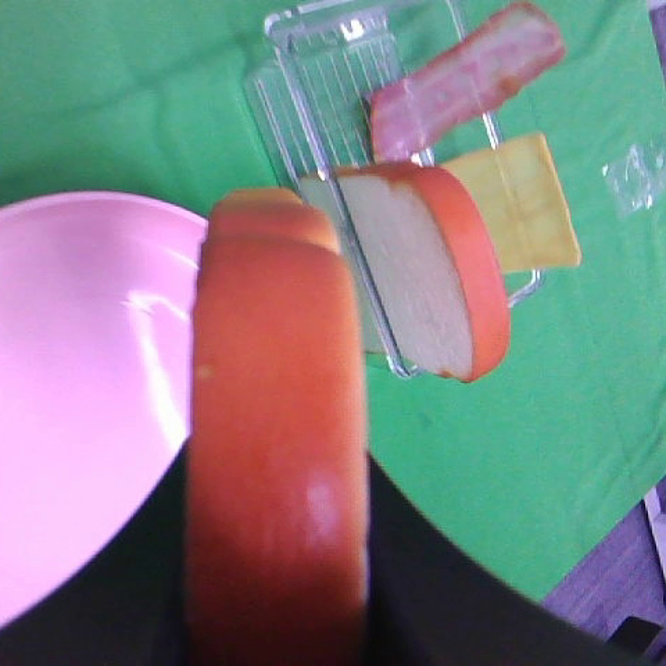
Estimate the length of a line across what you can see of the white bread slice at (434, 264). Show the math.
Actual size: about 9.6 cm
Opposite edges: (396, 162), (476, 378)
Size in pixels = sqrt((476 - 396)^2 + (378 - 162)^2) = 230 px
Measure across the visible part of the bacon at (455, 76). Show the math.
Actual size: about 4.2 cm
Opposite edges: (441, 54), (480, 114)
Size in pixels = sqrt((480 - 441)^2 + (114 - 54)^2) = 72 px
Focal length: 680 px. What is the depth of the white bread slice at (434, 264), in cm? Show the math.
Depth = focal length * actual size / size in pixels = 680 * 9.6 / 230 = 28.4 cm
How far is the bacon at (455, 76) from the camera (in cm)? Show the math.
Depth = focal length * actual size / size in pixels = 680 * 4.2 / 72 = 39.7 cm
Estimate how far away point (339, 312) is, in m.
0.076
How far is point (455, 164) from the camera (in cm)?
42.4
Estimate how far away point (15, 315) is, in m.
0.282
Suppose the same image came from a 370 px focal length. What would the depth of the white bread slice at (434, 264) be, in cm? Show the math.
Depth = focal length * actual size / size in pixels = 370 * 9.6 / 230 = 15.4 cm
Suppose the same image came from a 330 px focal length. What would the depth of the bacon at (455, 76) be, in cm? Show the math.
Depth = focal length * actual size / size in pixels = 330 * 4.2 / 72 = 19.2 cm
